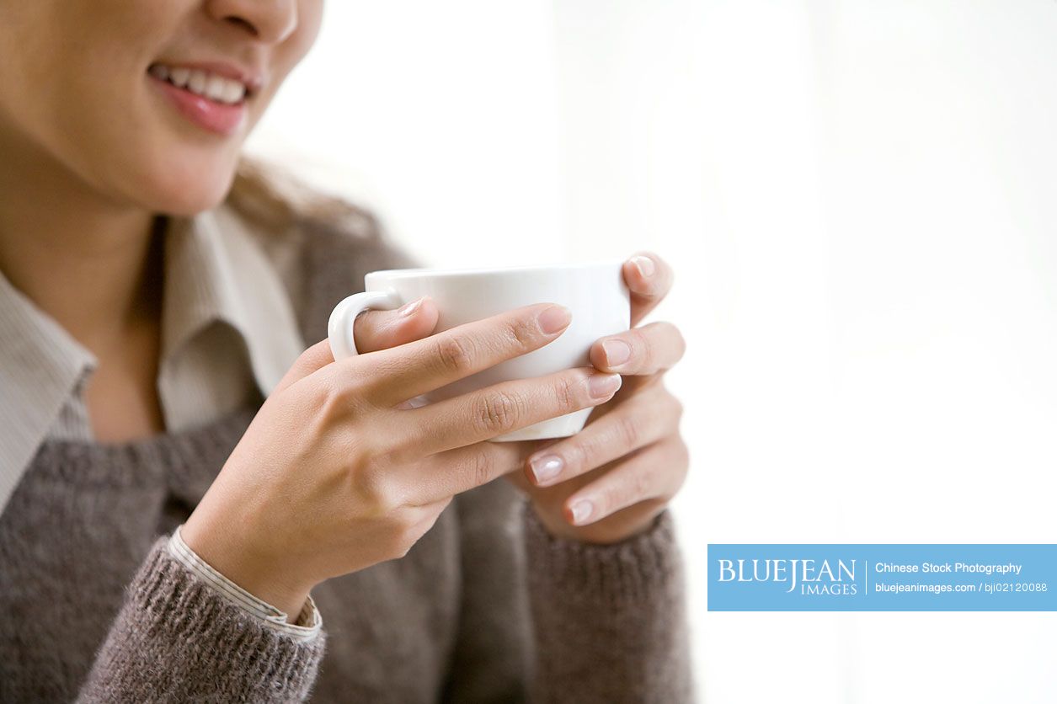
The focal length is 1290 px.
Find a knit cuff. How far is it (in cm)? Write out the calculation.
Location: (195, 646)
Edge pixels: (111, 629), (316, 669)
Size in pixels = sqrt((316 - 111)^2 + (669 - 629)^2) = 209 px
Actual size ≈ 8.2 cm
Distance from the camera = focal length * actual size / size in pixels = 1290 * 8.2 / 209 = 50.6 cm
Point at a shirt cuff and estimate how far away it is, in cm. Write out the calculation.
Location: (245, 597)
Edge pixels: (167, 546), (316, 636)
Size in pixels = sqrt((316 - 167)^2 + (636 - 546)^2) = 174 px
Actual size ≈ 6.7 cm
Distance from the camera = focal length * actual size / size in pixels = 1290 * 6.7 / 174 = 49.7 cm
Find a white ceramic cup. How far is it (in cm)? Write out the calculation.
Location: (494, 298)
Edge pixels: (334, 309), (628, 326)
Size in pixels = sqrt((628 - 334)^2 + (326 - 309)^2) = 294 px
Actual size ≈ 10.8 cm
Distance from the camera = focal length * actual size / size in pixels = 1290 * 10.8 / 294 = 47.4 cm
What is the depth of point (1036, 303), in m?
0.58
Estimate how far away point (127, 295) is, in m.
0.72
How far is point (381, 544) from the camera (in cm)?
48.8
